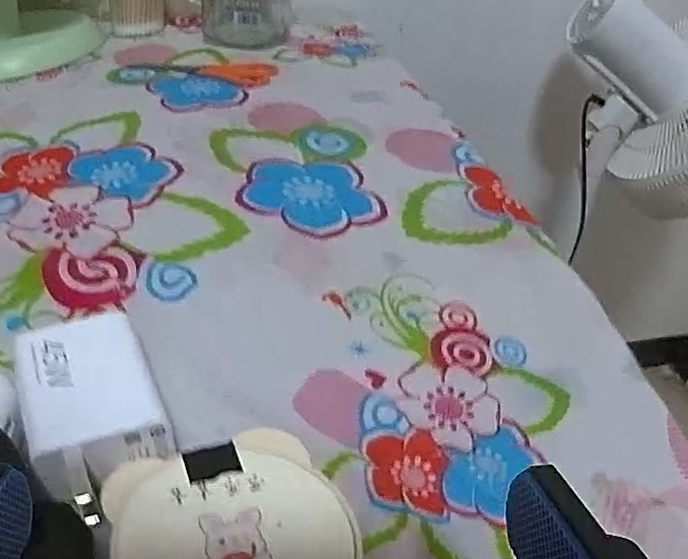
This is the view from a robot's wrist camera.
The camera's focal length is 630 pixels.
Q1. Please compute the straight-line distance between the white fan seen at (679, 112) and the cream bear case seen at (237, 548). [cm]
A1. Around 66 cm, point to point.

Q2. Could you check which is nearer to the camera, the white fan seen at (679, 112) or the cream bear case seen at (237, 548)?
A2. Should be the cream bear case.

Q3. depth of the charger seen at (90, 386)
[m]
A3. Looks like 0.19 m.

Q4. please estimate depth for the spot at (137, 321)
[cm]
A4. Depth: 25 cm.

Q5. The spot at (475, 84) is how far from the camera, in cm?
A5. Looks like 77 cm.

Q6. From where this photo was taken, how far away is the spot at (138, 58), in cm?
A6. Estimated at 50 cm.

